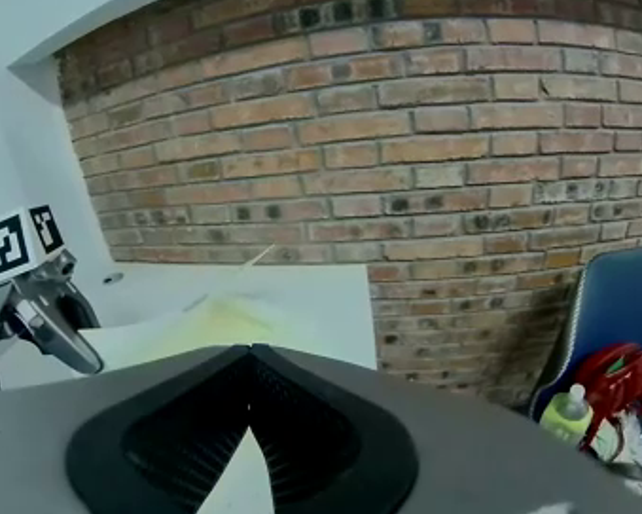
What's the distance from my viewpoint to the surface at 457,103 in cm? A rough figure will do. The surface at 457,103 sits about 52 centimeters away.
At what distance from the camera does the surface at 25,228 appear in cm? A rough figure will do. The depth is 18 centimeters.
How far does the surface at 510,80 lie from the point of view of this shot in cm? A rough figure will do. Somewhere near 49 centimeters.
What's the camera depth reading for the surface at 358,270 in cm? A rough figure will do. 70 centimeters from the camera.
